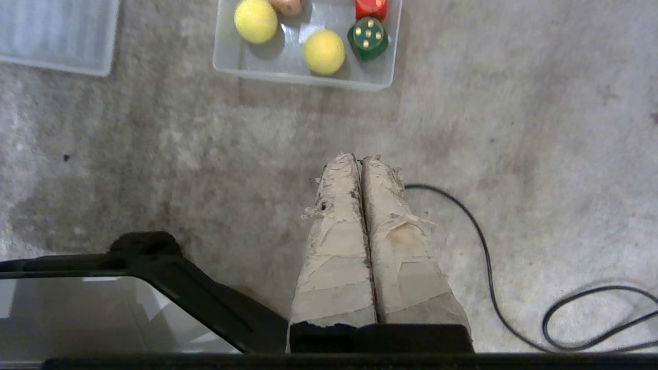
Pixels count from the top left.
8 cm: is the die located at (366, 34) wider than that?
=> no
